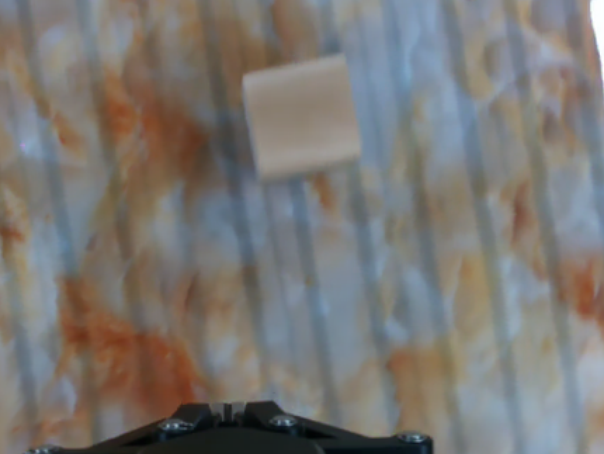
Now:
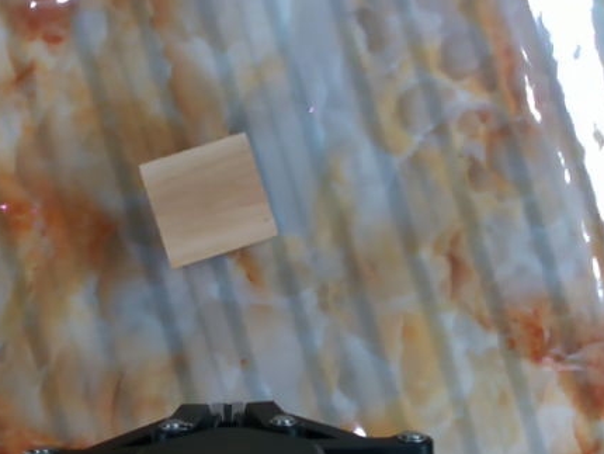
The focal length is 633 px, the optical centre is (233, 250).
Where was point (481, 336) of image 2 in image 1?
[534, 284]
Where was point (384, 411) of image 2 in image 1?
[432, 341]
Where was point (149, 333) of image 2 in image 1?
[225, 241]
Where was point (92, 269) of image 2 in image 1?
[180, 175]
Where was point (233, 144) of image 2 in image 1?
[334, 64]
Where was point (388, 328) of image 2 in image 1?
[447, 264]
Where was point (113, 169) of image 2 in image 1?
[210, 85]
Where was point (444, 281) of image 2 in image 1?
[506, 227]
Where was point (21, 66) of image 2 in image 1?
out of view
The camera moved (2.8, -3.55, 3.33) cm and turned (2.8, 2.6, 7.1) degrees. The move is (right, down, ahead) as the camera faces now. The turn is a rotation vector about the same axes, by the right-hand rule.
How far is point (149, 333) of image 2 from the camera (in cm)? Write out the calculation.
Same point in image 1: (225, 241)
Lens distortion: small
With the camera's turn undone = (225, 241) rotated by (-2.8, -2.6, -7.1) degrees = (197, 275)
Disparity in y = 275 - 333 = -58 px
Pixels from centre = 275 - 250 = 25 px
Depth = (focal length × move down - pixels from centre × move ahead) / disparity = (633 × (-3.55) - 25 × 3.33) / (-58) = (-2247.15 - 83.25) / (-58) = -2330.4 / (-58) = 40.2 cm
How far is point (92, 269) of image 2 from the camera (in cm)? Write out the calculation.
Same point in image 1: (180, 175)
Lens distortion: small
With the camera's turn undone = (180, 175) rotated by (-2.8, -2.6, -7.1) degrees = (144, 215)
Disparity in y = 215 - 269 = -54 px
Pixels from centre = 215 - 250 = -35 px
Depth = (focal length × move down - pixels from centre × move ahead) / disparity = (633 × (-3.55) - (-35) × 3.33) / (-54) = (-2247.15 - (-116.55)) / (-54) = -2130.6 / (-54) = 39.5 cm
